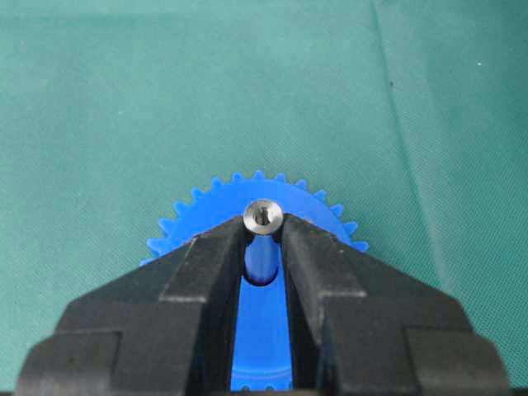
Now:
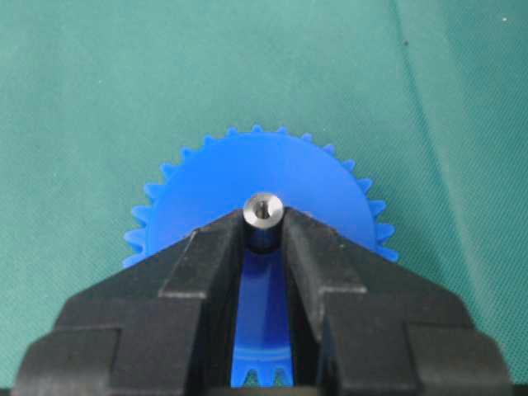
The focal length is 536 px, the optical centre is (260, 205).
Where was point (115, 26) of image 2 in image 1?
[134, 64]
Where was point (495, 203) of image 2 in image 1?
[466, 227]
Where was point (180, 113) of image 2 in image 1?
[190, 142]
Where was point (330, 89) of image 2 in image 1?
[323, 123]
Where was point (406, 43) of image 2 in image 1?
[391, 83]
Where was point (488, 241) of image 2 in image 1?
[459, 260]
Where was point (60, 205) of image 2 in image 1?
[83, 221]
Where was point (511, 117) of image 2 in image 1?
[482, 151]
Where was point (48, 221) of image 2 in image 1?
[72, 235]
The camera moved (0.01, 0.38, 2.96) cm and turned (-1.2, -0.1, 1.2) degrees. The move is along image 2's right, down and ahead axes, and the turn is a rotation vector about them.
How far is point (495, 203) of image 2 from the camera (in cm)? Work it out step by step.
Match in image 1: (466, 227)
Lens distortion: small
Corrected for the turn = (466, 227) rotated by (1.2, 0.1, -1.2) degrees = (467, 211)
Parallax in x = 467 - 495 = -28 px
Pixels from centre = 467 - 260 = 207 px
Depth = (focal length · move right - pixels from centre · move ahead) / parallax = (536 · 0.01 - 207 · 2.96) / (-28) = (5.36 - 612.72) / (-28) = -607.36 / (-28) = 21.7 cm
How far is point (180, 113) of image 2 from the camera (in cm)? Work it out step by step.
Match in image 1: (190, 142)
Lens distortion: small
Corrected for the turn = (190, 142) rotated by (1.2, 0.1, -1.2) degrees = (189, 132)
Parallax in y = 132 - 113 = 19 px
Pixels from centre = 132 - 205 = -73 px
Depth = (focal length · move down - pixels from centre · move ahead) / parallax = (536 · 0.38 - (-73) · 2.96) / 19 = (203.68 - (-216.08)) / 19 = 419.76 / 19 = 22.1 cm
